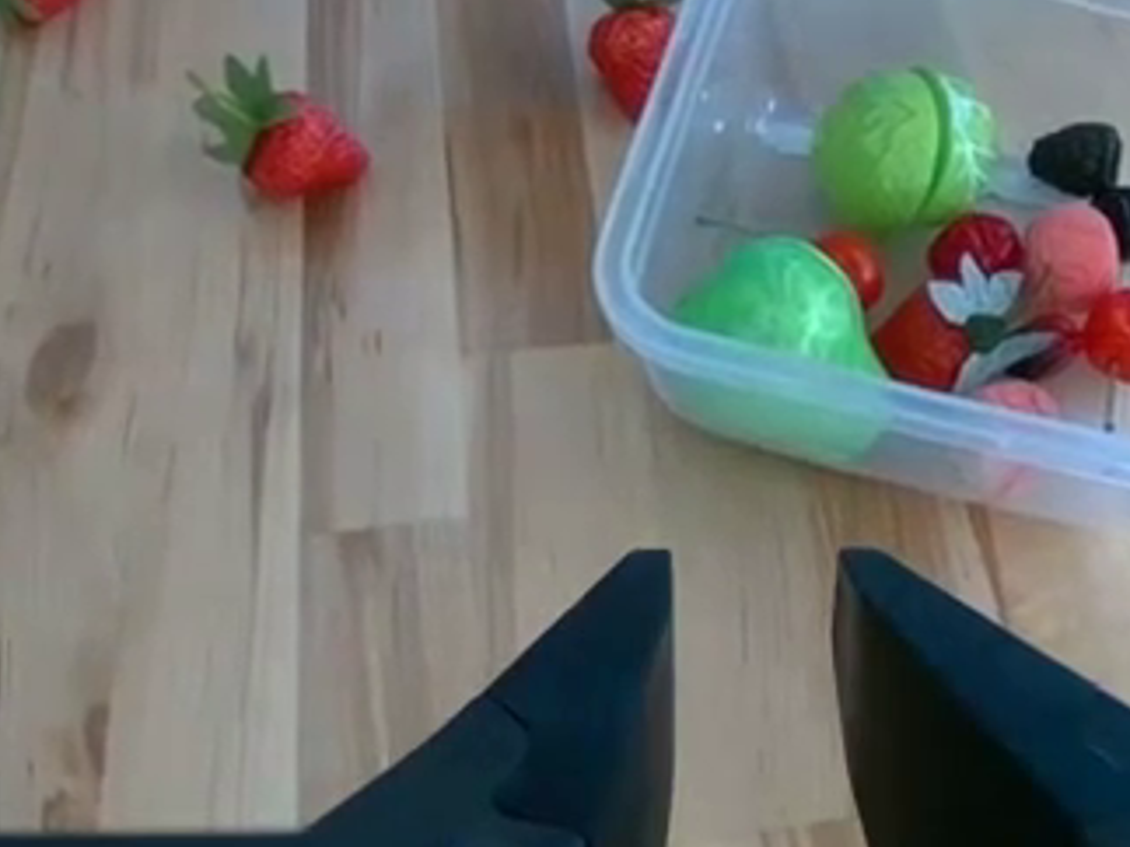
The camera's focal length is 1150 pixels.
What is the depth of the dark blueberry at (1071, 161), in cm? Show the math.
Real size ~ 2.5 cm
Endpoints: (1030, 161), (1117, 161)
Apparent size = 1117 - 1030 = 87 px
Depth = focal length * real size / apparent size = 1150 * 2.5 / 87 = 33.0 cm
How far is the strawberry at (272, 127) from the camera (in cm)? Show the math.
Real size ~ 2.8 cm
Endpoints: (238, 166), (301, 96)
Apparent size = sqrt((301 - 238)**2 + (166 - 96)**2) = 94 px
Depth = focal length * real size / apparent size = 1150 * 2.8 / 94 = 34.3 cm
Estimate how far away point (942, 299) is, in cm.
30.7
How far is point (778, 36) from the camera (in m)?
0.378
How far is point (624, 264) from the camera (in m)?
0.263
